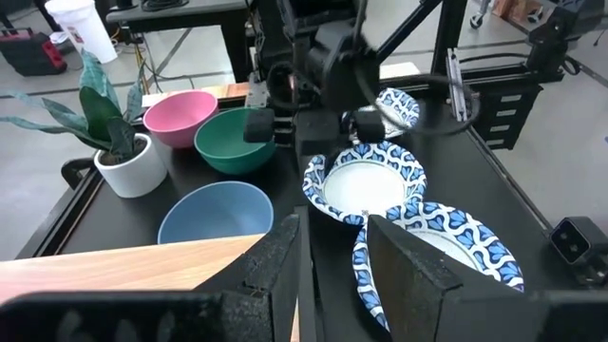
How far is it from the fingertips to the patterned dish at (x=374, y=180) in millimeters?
415 mm
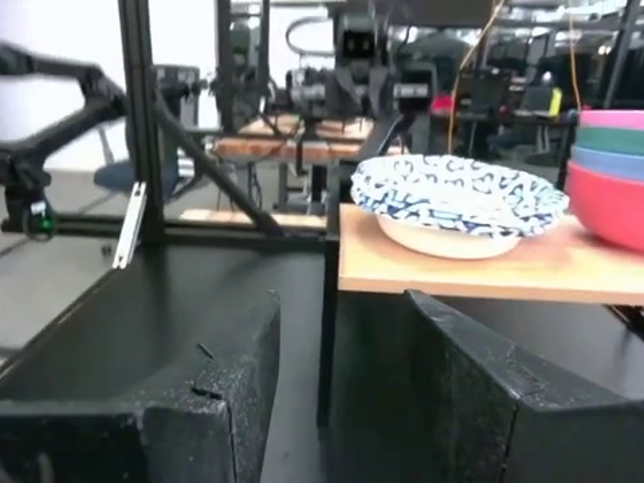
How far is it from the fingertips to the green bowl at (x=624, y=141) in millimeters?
396 mm
